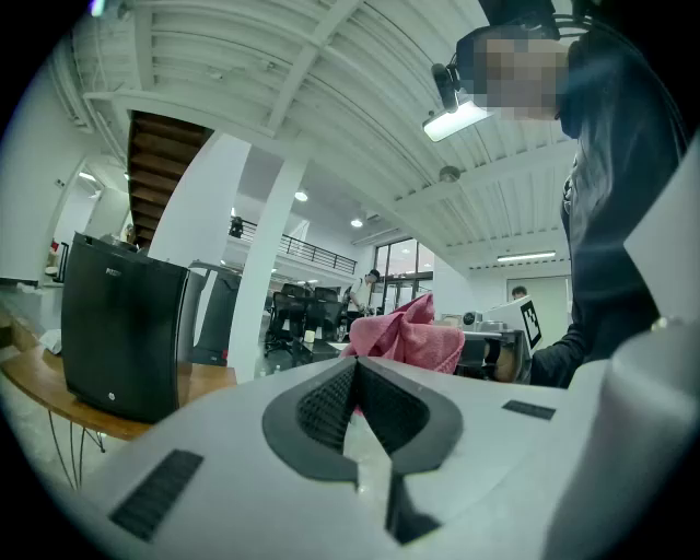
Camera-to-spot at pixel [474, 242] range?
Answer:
3.10m.
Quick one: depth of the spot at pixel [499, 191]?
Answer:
1.66m.
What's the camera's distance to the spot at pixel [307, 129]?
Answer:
1.43m.
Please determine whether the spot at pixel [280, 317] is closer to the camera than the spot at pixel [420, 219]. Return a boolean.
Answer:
True
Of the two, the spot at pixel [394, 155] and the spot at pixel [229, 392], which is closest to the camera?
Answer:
The spot at pixel [229, 392].
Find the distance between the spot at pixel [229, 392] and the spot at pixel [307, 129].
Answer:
2.21m.
